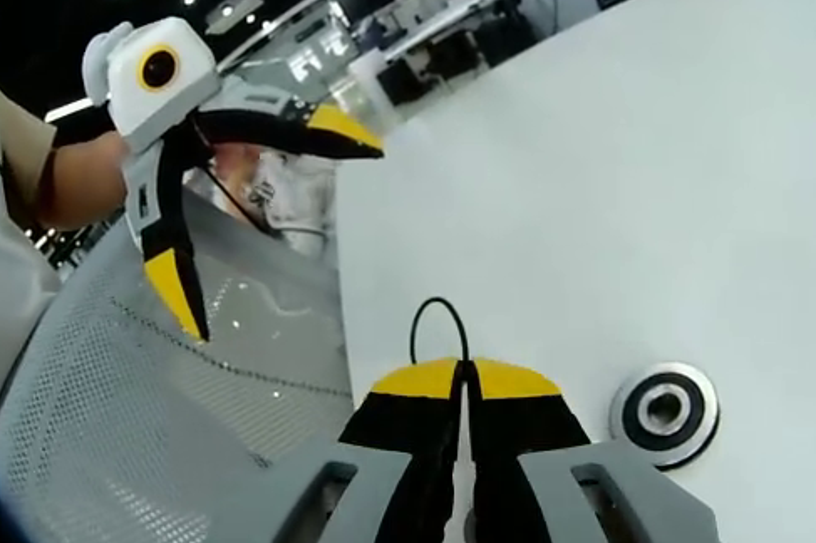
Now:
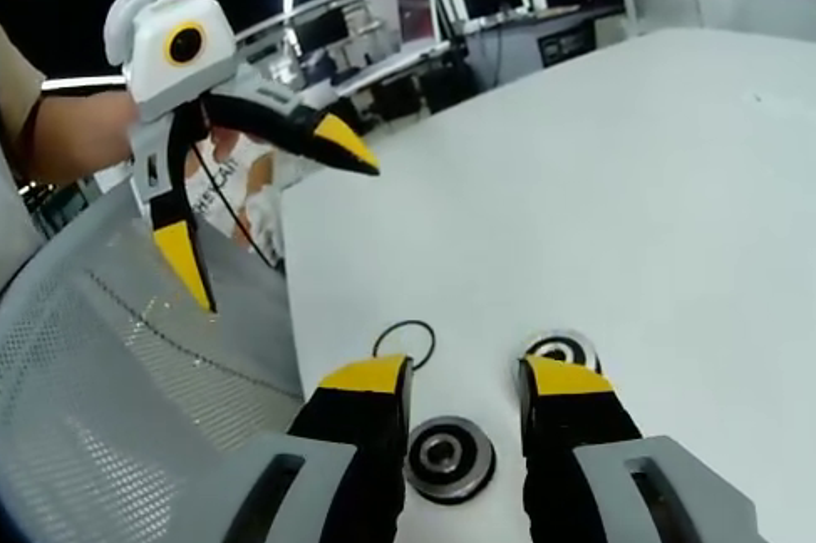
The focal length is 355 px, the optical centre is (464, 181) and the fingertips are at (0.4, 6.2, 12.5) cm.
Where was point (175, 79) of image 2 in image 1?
[156, 106]
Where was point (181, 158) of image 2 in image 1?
[177, 181]
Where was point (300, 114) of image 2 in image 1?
[290, 112]
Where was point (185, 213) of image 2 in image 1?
[175, 239]
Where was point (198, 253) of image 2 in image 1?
[190, 280]
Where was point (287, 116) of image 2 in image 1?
[278, 116]
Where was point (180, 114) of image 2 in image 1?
[169, 139]
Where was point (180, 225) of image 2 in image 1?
[167, 253]
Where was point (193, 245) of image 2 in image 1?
[182, 272]
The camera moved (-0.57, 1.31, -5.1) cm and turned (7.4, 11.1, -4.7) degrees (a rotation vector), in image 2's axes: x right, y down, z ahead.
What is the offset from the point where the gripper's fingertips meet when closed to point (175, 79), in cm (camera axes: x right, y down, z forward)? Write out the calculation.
Same point in image 1: (156, 106)
Lens distortion: too large to triangulate
Depth ≈ 14.9 cm
Right of the camera ≈ -16.9 cm
Down from the camera ≈ -5.9 cm
Offset = (right, down, depth) - fingertips = (-16.9, -5.9, 14.9) - (0.4, 6.2, 12.5) = (-17.3, -12.1, 2.4) cm
Between the fingers? no
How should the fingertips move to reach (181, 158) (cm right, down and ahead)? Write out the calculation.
Same point in image 1: (177, 181)
Lens distortion: noticeable, but triangulation still works here
Corrected for the turn = (177, 181) rotated by (-7.4, -11.1, 4.7) degrees = (38, 200)
Disparity in x = 38 - 181 = -143 px
Pixels from centre = 38 - 464 = -426 px
Depth = (focal length · move right - pixels from centre · move ahead) / disparity = (355 · (-0.57) - (-426) · (-5.1)) / (-143) = (-202.35 - 2172.6) / (-143) = -2374.95 / (-143) = 16.6 cm
Right of the camera ≈ -17.3 cm
Down from the camera ≈ -1.4 cm
Offset = (right, down, depth) - fingertips = (-17.3, -1.4, 16.6) - (0.4, 6.2, 12.5) = (-17.7, -7.6, 4.1) cm
Between the fingers? no
